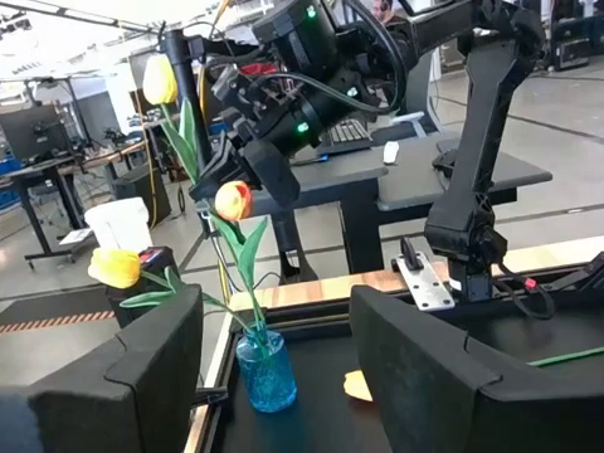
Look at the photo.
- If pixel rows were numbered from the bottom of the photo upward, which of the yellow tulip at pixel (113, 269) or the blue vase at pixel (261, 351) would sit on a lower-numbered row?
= the blue vase
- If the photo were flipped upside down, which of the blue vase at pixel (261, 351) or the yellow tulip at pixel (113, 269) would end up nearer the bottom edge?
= the yellow tulip
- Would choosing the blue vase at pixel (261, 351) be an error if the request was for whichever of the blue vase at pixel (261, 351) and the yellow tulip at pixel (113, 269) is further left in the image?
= yes
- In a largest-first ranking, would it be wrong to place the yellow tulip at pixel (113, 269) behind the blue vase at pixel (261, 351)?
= no
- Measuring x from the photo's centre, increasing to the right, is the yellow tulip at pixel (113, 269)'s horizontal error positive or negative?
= negative
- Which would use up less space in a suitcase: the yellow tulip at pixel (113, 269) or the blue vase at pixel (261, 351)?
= the yellow tulip
